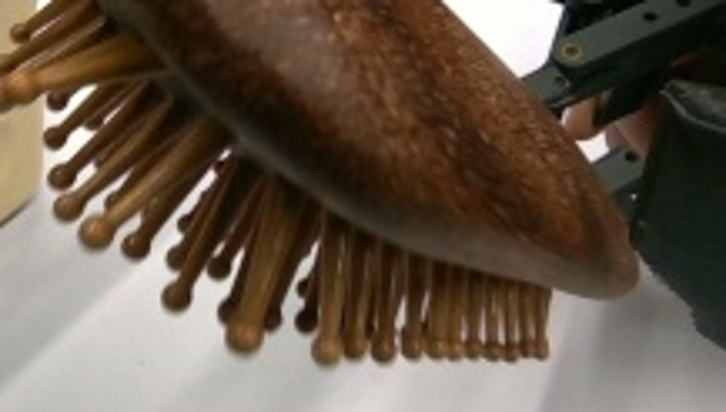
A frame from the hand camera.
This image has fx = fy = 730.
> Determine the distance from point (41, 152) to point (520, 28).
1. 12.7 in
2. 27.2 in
1. 12.7 in
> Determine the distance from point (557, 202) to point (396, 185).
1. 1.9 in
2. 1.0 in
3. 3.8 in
2. 1.0 in
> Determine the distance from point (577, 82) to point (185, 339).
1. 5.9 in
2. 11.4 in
1. 5.9 in
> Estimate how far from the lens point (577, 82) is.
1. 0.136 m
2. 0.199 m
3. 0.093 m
2. 0.199 m
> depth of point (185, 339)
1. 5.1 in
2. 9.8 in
2. 9.8 in
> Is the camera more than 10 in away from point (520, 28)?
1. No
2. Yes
2. Yes
